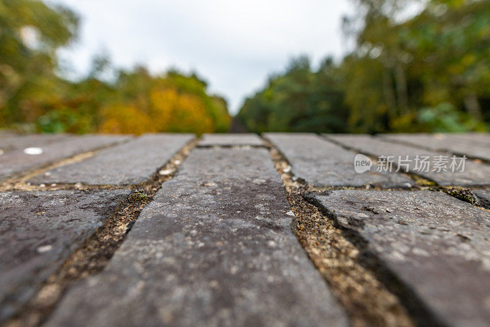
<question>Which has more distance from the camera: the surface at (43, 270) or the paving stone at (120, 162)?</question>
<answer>paving stone at (120, 162)</answer>
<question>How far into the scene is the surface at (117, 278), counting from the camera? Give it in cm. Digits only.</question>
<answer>25.8</answer>
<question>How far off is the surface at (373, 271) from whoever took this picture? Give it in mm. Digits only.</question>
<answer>262</answer>
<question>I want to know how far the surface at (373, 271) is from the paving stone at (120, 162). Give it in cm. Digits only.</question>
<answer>31.3</answer>
